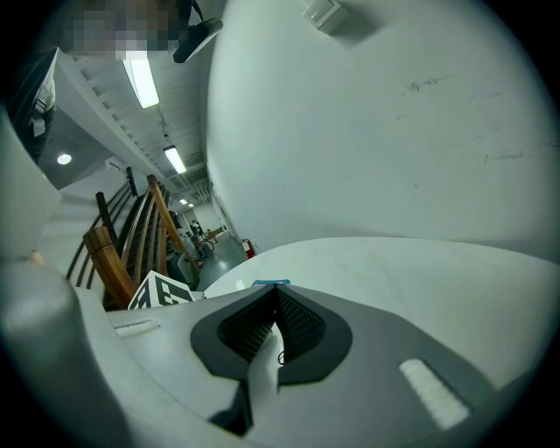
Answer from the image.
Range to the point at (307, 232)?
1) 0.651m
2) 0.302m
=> 1
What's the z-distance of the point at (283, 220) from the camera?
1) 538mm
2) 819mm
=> 2
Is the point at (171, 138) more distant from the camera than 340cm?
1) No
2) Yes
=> 1
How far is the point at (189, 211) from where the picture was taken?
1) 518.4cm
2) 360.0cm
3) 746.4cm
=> 2
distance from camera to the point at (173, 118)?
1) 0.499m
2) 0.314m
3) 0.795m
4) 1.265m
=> 4
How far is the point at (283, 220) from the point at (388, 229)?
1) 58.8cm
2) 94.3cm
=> 1
